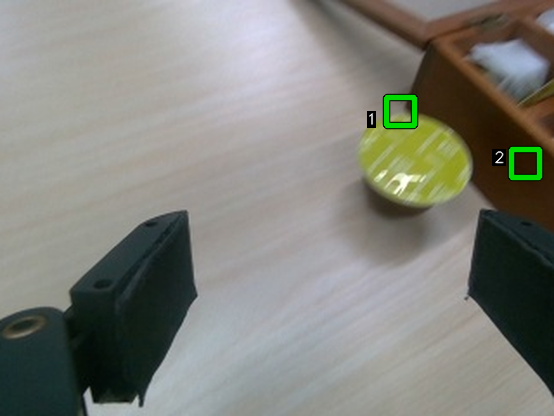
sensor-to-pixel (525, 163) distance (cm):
16.9
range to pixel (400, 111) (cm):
23.8
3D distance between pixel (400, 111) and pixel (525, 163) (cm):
8.8
